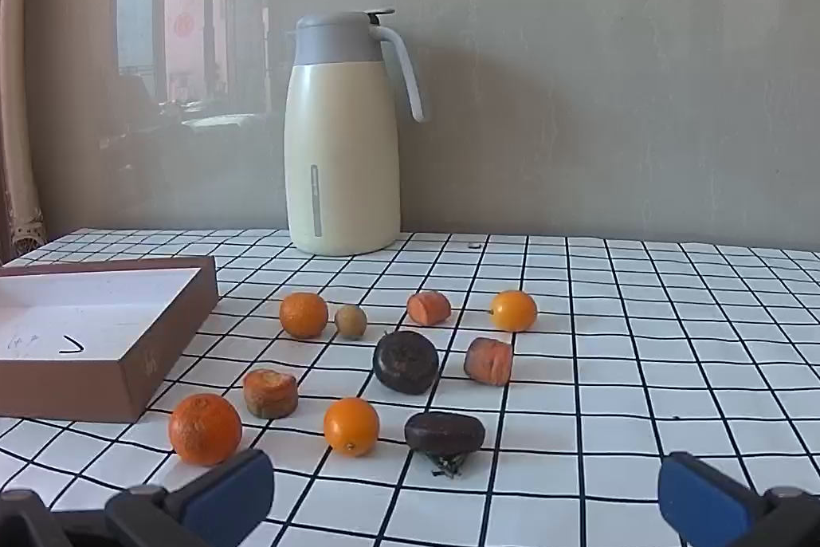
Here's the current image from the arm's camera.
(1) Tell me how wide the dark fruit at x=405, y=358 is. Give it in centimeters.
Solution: 4.2
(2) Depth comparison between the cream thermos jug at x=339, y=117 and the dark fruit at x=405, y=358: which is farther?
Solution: cream thermos jug
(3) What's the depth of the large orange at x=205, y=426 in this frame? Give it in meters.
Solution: 0.295
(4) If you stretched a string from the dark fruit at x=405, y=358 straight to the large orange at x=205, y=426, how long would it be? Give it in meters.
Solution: 0.135
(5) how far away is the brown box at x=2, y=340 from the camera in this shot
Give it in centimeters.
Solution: 43.3
